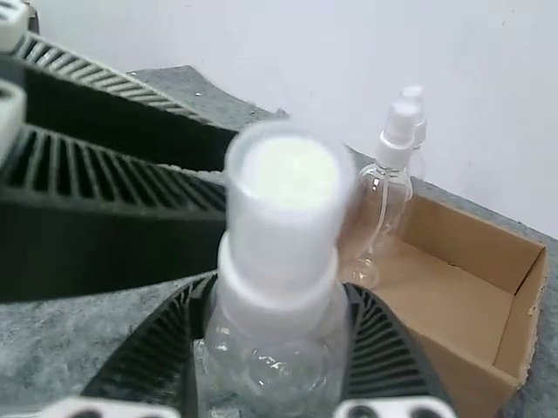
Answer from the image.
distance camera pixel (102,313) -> About 26.7 cm.
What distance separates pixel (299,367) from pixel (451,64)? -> About 45.9 cm.
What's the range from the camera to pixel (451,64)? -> About 46.6 cm.
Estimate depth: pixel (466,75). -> About 46.1 cm.
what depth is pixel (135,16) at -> About 81.6 cm.
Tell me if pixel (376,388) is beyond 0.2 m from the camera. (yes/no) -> No.
